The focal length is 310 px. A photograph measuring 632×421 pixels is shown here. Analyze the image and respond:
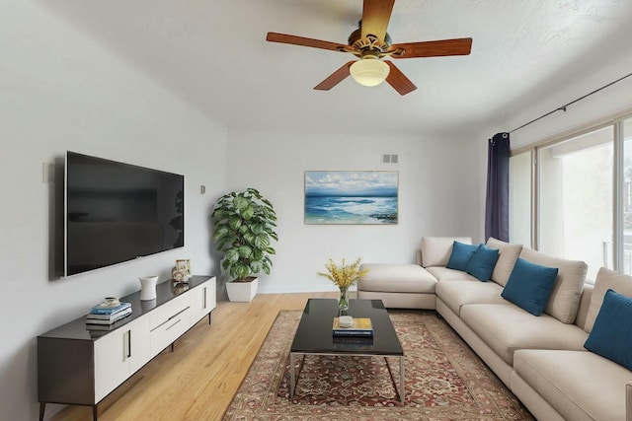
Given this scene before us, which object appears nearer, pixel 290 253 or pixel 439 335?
pixel 439 335

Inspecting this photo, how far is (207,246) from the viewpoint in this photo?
4.38 m

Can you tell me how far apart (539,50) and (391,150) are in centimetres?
271

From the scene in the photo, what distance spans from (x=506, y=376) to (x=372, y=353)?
956 millimetres

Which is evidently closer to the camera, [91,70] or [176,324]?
[91,70]

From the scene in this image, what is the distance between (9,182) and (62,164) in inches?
14.2

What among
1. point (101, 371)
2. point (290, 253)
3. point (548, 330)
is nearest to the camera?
point (101, 371)

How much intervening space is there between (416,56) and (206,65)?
170 centimetres

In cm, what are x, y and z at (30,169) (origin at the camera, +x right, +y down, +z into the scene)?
(-167, -24, 183)

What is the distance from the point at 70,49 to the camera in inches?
82.9

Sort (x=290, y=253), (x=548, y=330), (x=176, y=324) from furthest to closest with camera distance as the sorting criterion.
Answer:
(x=290, y=253), (x=176, y=324), (x=548, y=330)

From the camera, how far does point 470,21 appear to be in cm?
201

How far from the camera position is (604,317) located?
1.84 m

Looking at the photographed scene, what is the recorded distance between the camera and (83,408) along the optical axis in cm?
205

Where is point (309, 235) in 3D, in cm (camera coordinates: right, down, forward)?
(-10, 39, 499)

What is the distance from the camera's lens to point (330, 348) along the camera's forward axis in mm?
2092

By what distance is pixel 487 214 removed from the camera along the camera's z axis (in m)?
4.49

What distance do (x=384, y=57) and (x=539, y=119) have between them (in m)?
2.54

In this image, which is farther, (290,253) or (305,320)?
(290,253)

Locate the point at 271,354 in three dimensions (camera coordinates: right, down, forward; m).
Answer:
(-0.40, 1.27, 2.78)

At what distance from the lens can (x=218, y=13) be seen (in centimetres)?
195

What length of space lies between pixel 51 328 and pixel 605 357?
3.29 meters

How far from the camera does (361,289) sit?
152 inches
